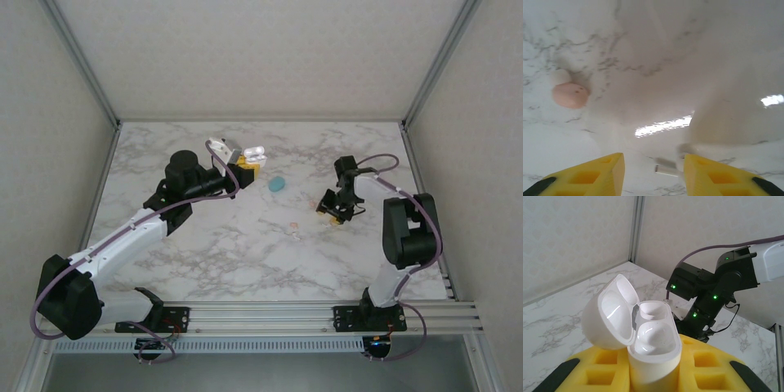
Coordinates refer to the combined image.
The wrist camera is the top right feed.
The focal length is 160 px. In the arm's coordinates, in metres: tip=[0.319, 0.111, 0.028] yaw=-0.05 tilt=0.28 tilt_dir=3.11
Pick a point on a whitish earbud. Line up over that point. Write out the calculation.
Whitish earbud: pixel (670, 171)
Spot straight below the gripper: (661, 141)
Offset right in the picture ~ 0.008 m
Offset up in the picture ~ -0.022 m
Picture right, in the arm's axes = (cos(yaw), sin(yaw)) = (cos(-0.05), sin(-0.05)) = (0.999, -0.050)
Picture up, in the arm's axes = (-sin(yaw), cos(yaw)) = (0.050, 0.999)
Move = offset right * picture right + offset up * picture up = 0.008 * (0.999, -0.050) + (-0.022) * (0.050, 0.999) = (0.007, -0.022) m
New position = tip + move = (0.319, 0.111) + (0.007, -0.022) = (0.326, 0.089) m
Length of the move = sqrt(0.007**2 + (-0.022)**2) = 0.023 m
Lined up already (within 0.02 m)? 0.023 >= 0.02, so no
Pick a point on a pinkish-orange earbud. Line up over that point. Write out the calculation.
Pinkish-orange earbud: pixel (570, 95)
Spot straight below the gripper: (661, 141)
Offset right in the picture ~ -0.053 m
Offset up in the picture ~ 0.033 m
Picture right, in the arm's axes = (cos(yaw), sin(yaw)) = (cos(-0.05), sin(-0.05)) = (0.999, -0.050)
Picture up, in the arm's axes = (-sin(yaw), cos(yaw)) = (0.050, 0.999)
Move = offset right * picture right + offset up * picture up = -0.053 * (0.999, -0.050) + 0.033 * (0.050, 0.999) = (-0.051, 0.036) m
New position = tip + move = (0.319, 0.111) + (-0.051, 0.036) = (0.268, 0.147) m
Length of the move = sqrt((-0.051)**2 + 0.036**2) = 0.062 m
Lined up already (within 0.02 m)? 0.062 >= 0.02, so no
